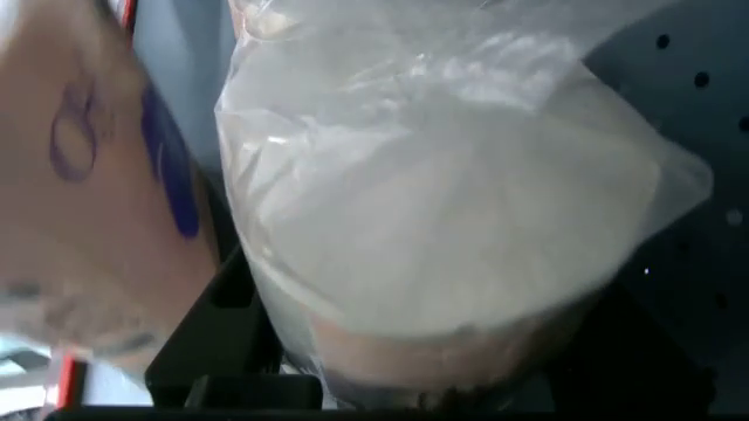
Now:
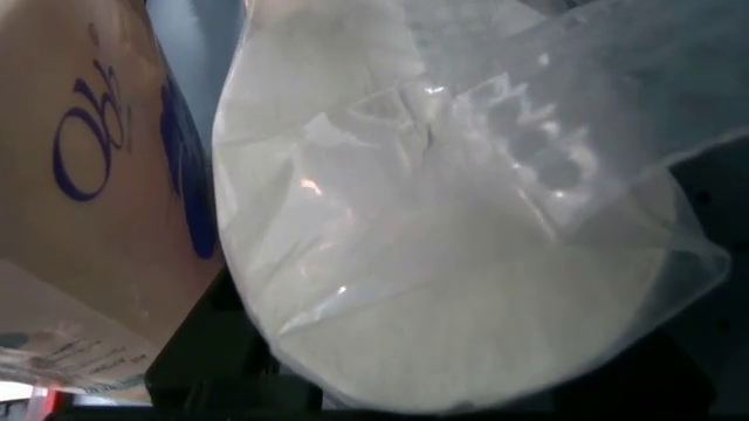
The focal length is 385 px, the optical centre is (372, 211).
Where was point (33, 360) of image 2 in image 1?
[44, 315]
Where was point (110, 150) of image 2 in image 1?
[96, 142]
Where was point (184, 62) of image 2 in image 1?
[168, 75]
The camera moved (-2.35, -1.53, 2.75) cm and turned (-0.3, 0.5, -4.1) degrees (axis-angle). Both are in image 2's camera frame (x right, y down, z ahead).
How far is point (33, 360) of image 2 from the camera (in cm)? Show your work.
Same point in image 1: (44, 315)
Lens distortion: small
With the camera's turn undone = (44, 315) rotated by (0.3, -0.5, 4.1) degrees = (32, 290)
Parallax in y = 290 - 360 = -70 px
Pixels from centre = 290 - 211 = 79 px
Depth = (focal length * move down - pixels from centre * move ahead) / parallax = (385 * (-1.53) - 79 * 2.75) / (-70) = (-589.05 - 217.25) / (-70) = -806.3 / (-70) = 11.5 cm
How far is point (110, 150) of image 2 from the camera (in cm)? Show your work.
Same point in image 1: (96, 142)
Lens distortion: small
With the camera's turn undone = (96, 142) rotated by (0.3, -0.5, 4.1) degrees = (96, 120)
Parallax in y = 120 - 150 = -30 px
Pixels from centre = 120 - 211 = -91 px
Depth = (focal length * move down - pixels from centre * move ahead) / parallax = (385 * (-1.53) - (-91) * 2.75) / (-30) = (-589.05 - (-250.25)) / (-30) = -338.8 / (-30) = 11.3 cm
